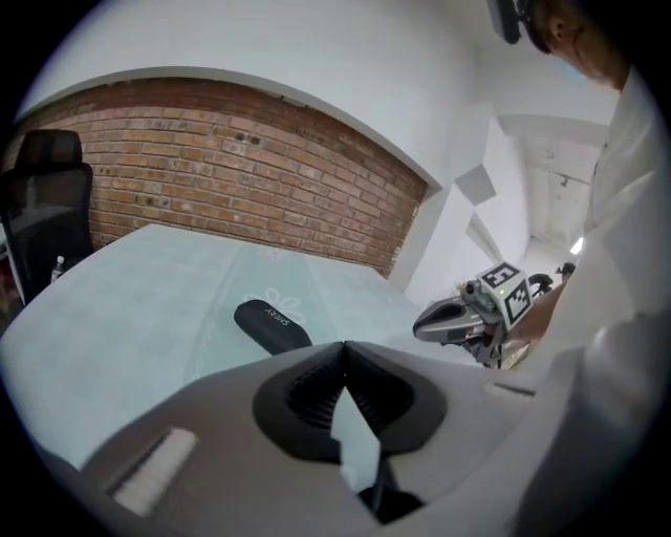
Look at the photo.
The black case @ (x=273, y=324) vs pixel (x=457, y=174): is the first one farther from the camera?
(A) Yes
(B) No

(B)

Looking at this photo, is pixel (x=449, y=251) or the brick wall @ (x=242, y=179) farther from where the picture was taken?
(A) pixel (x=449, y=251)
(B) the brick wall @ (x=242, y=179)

(A)

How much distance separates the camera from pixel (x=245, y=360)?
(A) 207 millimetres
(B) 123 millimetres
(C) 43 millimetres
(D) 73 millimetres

(A)

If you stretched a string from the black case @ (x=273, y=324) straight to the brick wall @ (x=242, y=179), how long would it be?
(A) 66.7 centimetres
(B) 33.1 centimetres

(A)

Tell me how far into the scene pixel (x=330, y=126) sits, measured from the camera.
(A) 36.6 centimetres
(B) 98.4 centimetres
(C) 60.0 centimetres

(C)

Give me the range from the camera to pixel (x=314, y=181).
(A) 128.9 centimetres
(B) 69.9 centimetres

(B)

